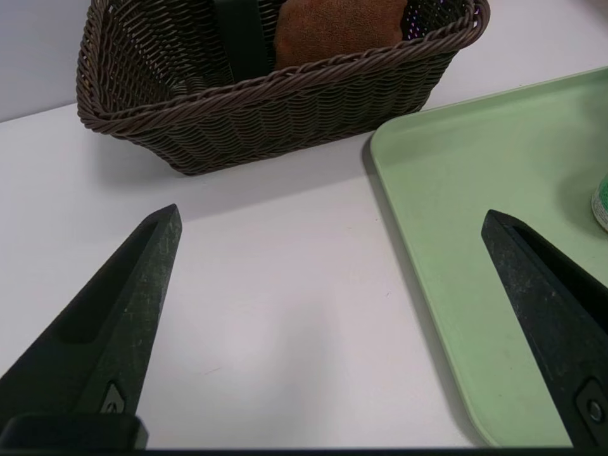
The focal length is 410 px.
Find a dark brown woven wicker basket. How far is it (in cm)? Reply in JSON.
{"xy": [150, 27], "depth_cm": 39.3}
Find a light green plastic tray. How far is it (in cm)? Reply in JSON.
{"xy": [510, 151], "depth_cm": 32.8}
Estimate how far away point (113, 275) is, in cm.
8.8
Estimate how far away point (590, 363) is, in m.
0.075
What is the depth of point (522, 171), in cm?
31.5
